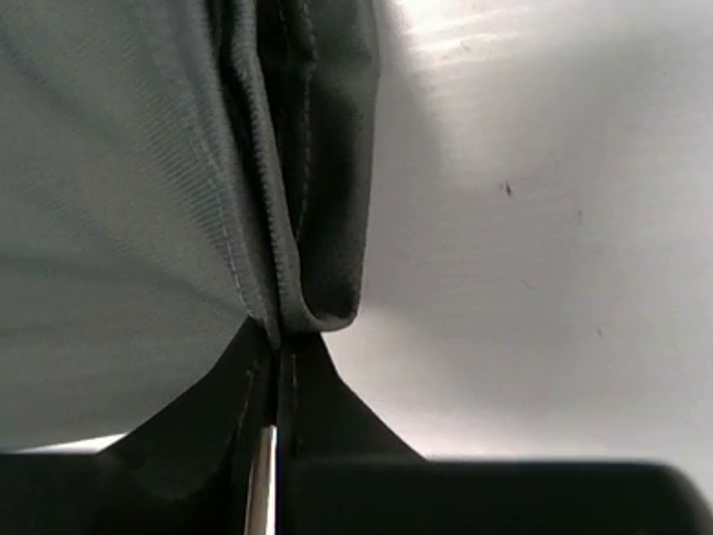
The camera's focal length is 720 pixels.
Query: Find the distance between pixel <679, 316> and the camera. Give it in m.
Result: 0.170
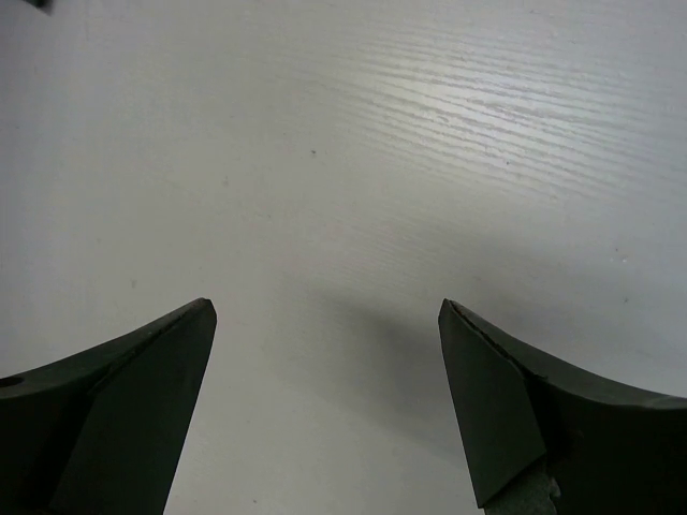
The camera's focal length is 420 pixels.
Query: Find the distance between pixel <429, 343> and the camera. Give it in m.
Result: 0.263
